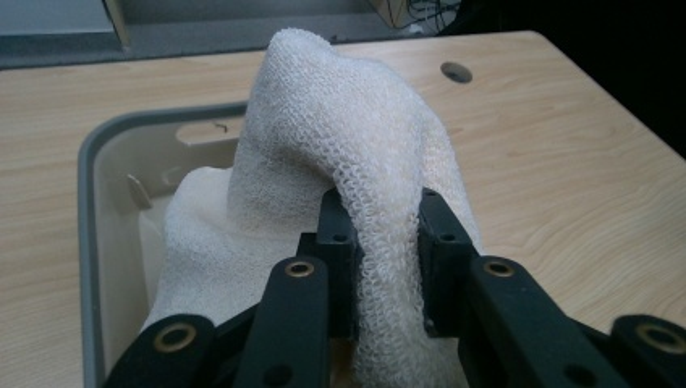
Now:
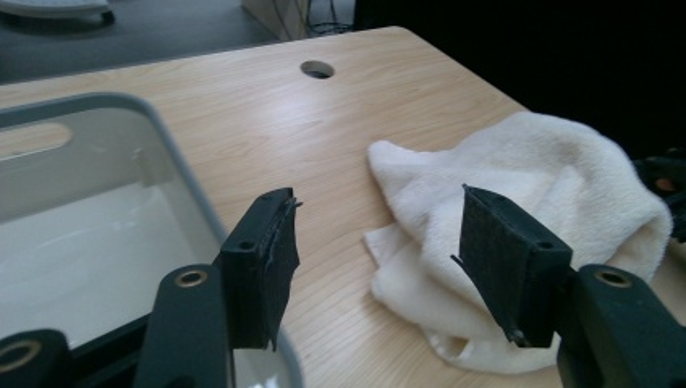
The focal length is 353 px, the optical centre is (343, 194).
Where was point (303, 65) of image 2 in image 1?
[443, 66]
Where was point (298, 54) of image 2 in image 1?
[438, 52]
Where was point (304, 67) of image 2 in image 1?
[444, 67]
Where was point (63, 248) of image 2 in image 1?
hidden
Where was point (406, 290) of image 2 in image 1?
hidden
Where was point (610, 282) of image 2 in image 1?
on the gripper
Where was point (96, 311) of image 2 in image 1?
hidden
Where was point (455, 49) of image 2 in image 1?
[566, 50]
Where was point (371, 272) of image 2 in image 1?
hidden
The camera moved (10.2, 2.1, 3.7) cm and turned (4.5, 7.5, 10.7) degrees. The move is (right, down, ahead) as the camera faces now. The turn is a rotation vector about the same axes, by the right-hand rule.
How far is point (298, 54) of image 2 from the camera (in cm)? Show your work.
Match in image 1: (438, 52)
Lens distortion: small
Corrected for the turn = (438, 52) rotated by (-4.5, -7.5, -10.7) degrees = (364, 76)
Parallax in x = 364 - 298 = 66 px
Pixels from centre = 364 - 343 = 21 px
Depth = (focal length * move right - pixels from centre * move ahead) / parallax = (353 * 10.2 - 21 * 3.7) / 66 = (3600.6 - 77.7) / 66 = 3522.9 / 66 = 53.4 cm
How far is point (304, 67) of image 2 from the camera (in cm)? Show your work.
Match in image 1: (444, 67)
Lens distortion: small
Corrected for the turn = (444, 67) rotated by (-4.5, -7.5, -10.7) degrees = (373, 89)
Parallax in x = 373 - 304 = 69 px
Pixels from centre = 373 - 343 = 30 px
Depth = (focal length * move right - pixels from centre * move ahead) / parallax = (353 * 10.2 - 30 * 3.7) / 69 = (3600.6 - 111) / 69 = 3489.6 / 69 = 50.6 cm
